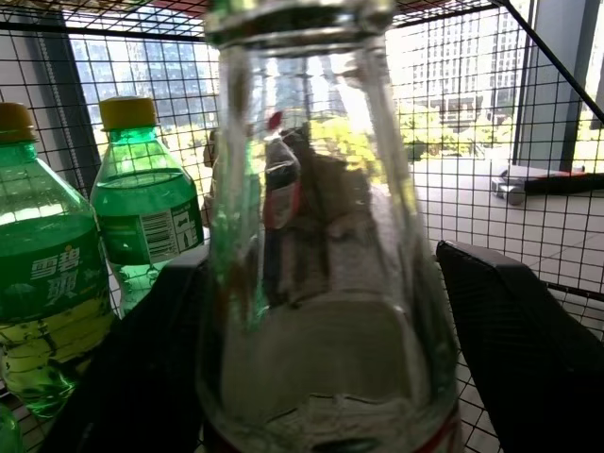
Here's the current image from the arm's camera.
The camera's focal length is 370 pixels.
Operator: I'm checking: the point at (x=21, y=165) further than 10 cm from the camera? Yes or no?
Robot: Yes
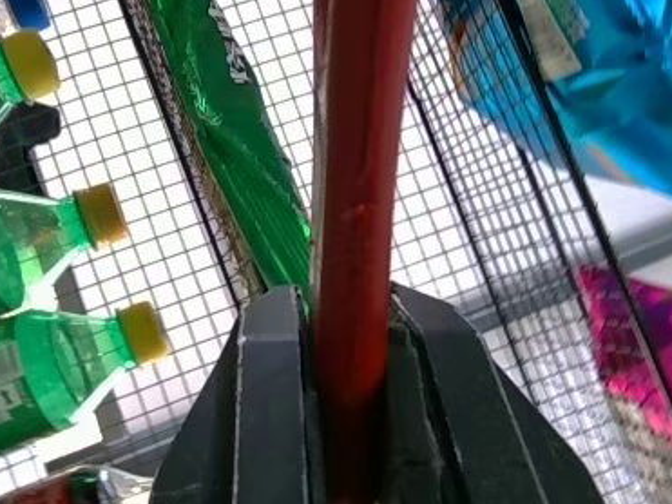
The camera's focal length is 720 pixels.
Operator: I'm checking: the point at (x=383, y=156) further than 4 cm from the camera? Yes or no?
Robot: Yes
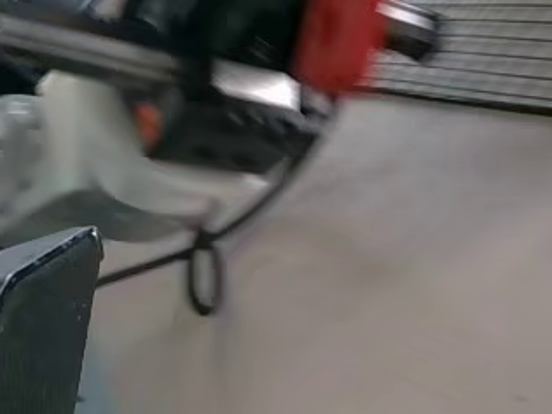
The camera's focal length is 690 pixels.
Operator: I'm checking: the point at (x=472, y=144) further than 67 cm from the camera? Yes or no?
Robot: No
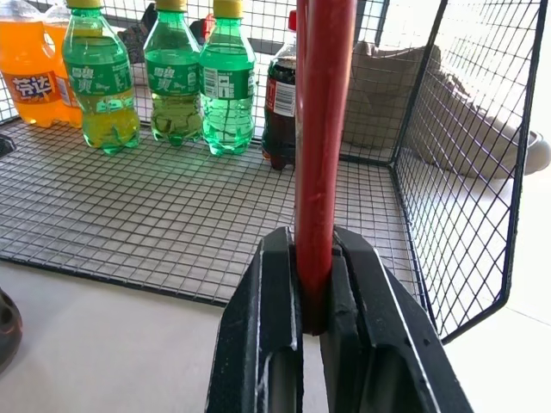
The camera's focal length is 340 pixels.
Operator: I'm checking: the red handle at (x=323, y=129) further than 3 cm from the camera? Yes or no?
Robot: Yes
